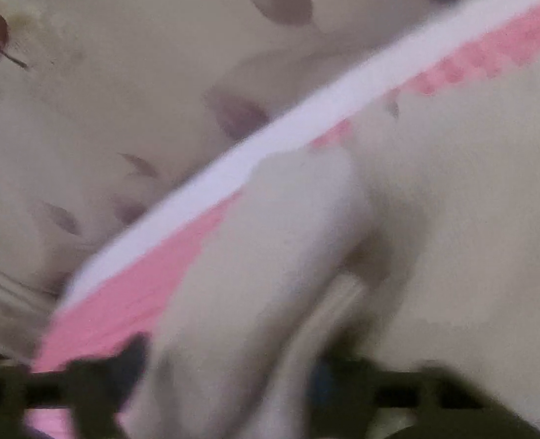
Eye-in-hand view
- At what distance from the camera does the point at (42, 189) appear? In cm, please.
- 51.7 centimetres
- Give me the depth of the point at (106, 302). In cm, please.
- 43.5 centimetres
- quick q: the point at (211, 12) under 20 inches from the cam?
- yes
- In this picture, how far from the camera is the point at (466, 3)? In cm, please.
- 26.9 centimetres
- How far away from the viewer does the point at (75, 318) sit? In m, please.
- 0.498 metres
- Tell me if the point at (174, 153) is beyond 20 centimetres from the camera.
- yes
